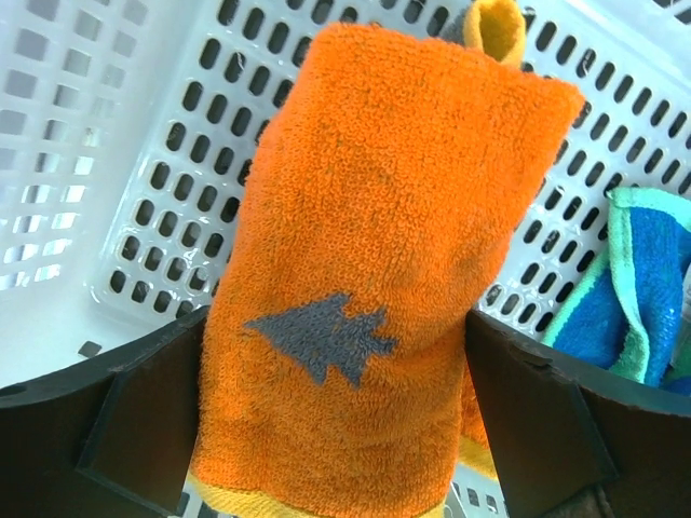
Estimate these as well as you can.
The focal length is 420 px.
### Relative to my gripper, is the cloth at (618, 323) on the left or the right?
Right

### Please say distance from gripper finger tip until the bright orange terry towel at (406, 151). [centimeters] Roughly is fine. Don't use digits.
Seven centimetres

